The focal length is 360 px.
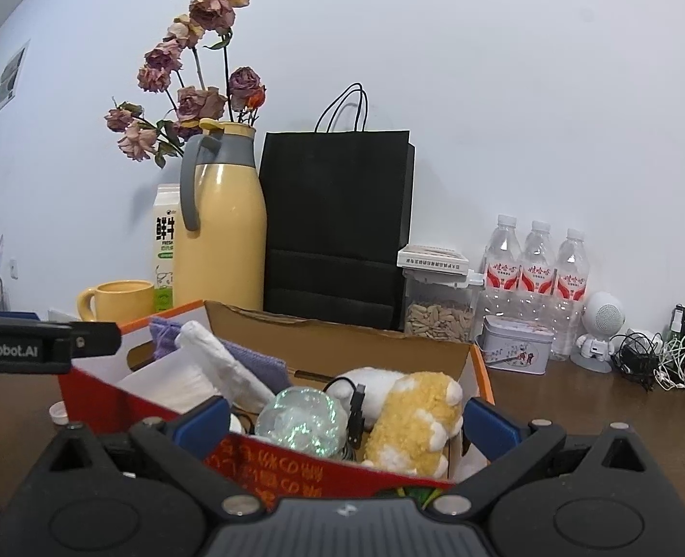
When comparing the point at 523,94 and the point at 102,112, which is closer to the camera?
the point at 523,94

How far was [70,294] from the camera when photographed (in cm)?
93.1

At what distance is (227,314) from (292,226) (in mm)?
207

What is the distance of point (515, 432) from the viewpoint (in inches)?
3.53

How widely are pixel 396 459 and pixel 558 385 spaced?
1.124ft

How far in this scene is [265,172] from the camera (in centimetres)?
57.5

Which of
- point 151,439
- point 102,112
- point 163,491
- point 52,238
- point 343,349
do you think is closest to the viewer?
point 163,491

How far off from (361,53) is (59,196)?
103.1 centimetres

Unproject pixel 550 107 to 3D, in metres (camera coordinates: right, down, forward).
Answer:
(0.368, -0.318, 0.514)

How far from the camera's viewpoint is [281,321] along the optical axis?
397 mm

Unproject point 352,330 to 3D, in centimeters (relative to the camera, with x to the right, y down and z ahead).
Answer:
(1.1, 5.5, 37.5)

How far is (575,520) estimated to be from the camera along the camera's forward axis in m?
0.040

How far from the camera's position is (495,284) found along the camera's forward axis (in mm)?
534

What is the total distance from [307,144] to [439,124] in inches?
9.21

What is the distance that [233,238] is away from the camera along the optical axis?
1.488 ft

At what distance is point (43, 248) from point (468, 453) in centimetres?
141.7

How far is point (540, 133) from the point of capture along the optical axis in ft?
1.734

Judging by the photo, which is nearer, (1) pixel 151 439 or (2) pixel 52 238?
(1) pixel 151 439

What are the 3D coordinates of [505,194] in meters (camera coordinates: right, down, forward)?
(0.278, -0.149, 0.563)

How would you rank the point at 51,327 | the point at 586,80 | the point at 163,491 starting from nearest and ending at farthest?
1. the point at 163,491
2. the point at 51,327
3. the point at 586,80

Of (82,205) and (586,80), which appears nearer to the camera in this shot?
(586,80)

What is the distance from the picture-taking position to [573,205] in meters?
0.527

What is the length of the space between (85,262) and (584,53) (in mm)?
1355
